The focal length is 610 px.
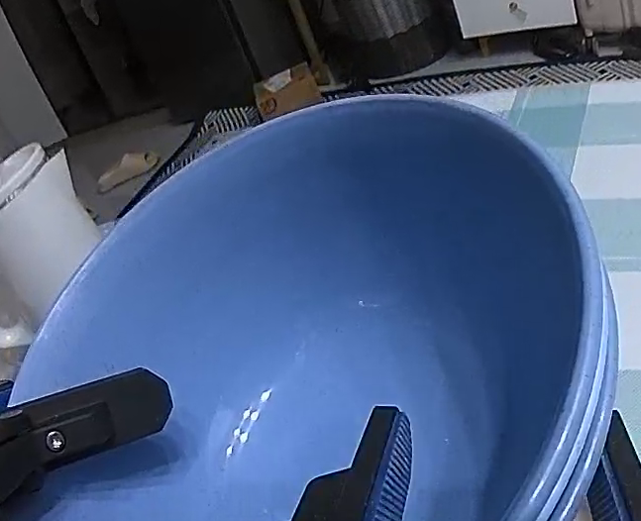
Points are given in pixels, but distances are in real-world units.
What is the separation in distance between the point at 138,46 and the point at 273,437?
260.6cm

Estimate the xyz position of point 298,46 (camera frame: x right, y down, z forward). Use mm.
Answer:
(-122, -857, 2368)

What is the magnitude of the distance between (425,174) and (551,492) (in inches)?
4.51

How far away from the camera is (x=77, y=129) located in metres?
3.138

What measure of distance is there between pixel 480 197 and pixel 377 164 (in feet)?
0.136

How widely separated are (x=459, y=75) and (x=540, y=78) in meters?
0.311

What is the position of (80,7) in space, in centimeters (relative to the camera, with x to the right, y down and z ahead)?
(-117.5, -112.6, 248.8)

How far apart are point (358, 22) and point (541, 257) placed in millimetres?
2069

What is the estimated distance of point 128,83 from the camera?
2.685 metres

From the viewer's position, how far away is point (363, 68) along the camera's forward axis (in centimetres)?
217.9

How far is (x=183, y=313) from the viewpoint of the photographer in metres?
0.219

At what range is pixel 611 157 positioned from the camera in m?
0.474

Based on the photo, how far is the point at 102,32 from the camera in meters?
2.536

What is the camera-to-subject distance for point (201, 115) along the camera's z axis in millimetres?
2558

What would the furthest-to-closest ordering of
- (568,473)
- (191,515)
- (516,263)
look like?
1. (191,515)
2. (516,263)
3. (568,473)

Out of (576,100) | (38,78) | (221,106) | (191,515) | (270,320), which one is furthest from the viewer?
(38,78)

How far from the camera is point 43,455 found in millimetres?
158

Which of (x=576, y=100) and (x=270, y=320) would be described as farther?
(x=576, y=100)

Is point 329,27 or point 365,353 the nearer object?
point 365,353

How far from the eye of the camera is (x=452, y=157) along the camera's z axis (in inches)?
6.85

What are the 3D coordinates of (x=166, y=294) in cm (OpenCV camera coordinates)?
(-5.7, 1.2, 21.9)
